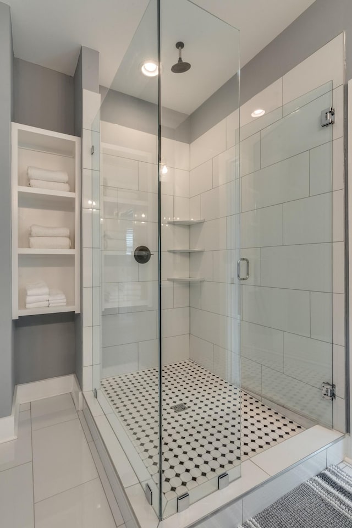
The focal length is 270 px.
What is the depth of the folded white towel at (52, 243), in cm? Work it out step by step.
Edge pixels: (29, 242), (71, 242)
Actual size ~ 28.3 cm
Size in the image = 71 - 29 = 42 px
Distance = focal length * actual size / size in the image = 270 * 28.3 / 42 = 181.9 cm
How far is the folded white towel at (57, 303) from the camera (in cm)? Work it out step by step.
Edge pixels: (48, 303), (66, 302)
Actual size ~ 12.1 cm
Size in the image = sqrt((66 - 48)**2 + (303 - 302)**2) = 18 px
Distance = focal length * actual size / size in the image = 270 * 12.1 / 18 = 181.5 cm
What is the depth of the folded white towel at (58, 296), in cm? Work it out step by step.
Edge pixels: (48, 297), (66, 297)
Actual size ~ 11.8 cm
Size in the image = 66 - 48 = 18 px
Distance = focal length * actual size / size in the image = 270 * 11.8 / 18 = 177.0 cm
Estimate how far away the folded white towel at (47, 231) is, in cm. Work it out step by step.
Edge pixels: (29, 231), (70, 231)
Actual size ~ 27.1 cm
Size in the image = 70 - 29 = 41 px
Distance = focal length * actual size / size in the image = 270 * 27.1 / 41 = 178.5 cm
